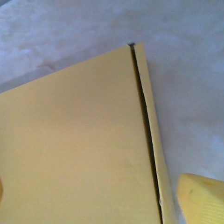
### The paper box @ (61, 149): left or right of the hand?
left

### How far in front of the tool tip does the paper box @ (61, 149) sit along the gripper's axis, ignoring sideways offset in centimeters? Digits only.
5.4

